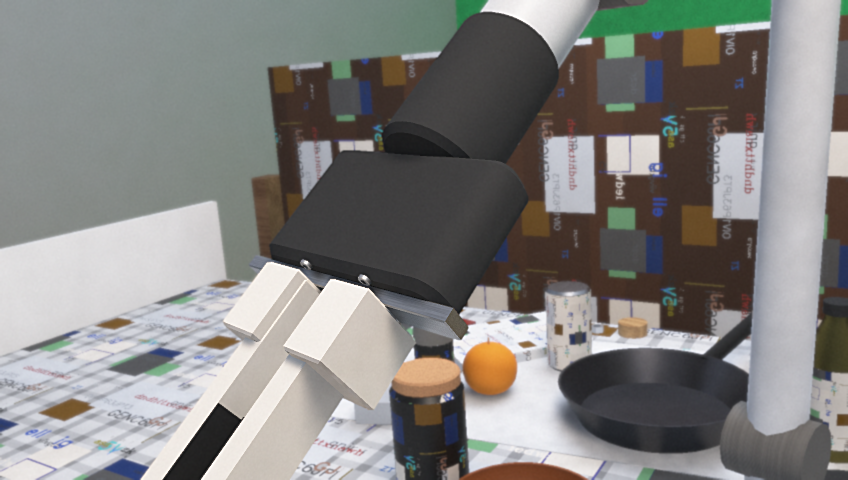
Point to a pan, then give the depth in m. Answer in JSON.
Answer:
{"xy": [658, 394], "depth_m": 0.982}

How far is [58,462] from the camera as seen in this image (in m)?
0.922

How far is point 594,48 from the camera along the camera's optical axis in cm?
144.2

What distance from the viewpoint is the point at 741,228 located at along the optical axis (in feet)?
4.499

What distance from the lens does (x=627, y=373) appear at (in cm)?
102.6

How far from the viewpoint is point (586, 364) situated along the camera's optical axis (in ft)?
3.325

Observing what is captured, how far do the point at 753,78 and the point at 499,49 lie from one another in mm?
1172

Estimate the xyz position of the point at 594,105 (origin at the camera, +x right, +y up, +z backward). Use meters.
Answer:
(0.337, 0.266, -1.466)

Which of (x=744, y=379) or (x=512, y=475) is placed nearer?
(x=512, y=475)

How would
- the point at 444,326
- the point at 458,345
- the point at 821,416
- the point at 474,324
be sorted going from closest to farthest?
the point at 444,326, the point at 821,416, the point at 458,345, the point at 474,324

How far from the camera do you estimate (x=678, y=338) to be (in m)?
1.190

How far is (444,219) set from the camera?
0.827 feet

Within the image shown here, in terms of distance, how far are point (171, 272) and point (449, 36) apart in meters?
3.949

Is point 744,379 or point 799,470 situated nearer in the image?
point 799,470

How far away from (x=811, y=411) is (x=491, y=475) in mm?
359

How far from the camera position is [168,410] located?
1.052 metres

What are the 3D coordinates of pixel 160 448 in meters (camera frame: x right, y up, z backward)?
(-0.334, -0.265, -0.940)

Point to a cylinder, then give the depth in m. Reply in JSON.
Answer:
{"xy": [632, 328], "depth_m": 1.198}

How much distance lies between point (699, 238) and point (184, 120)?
3228mm
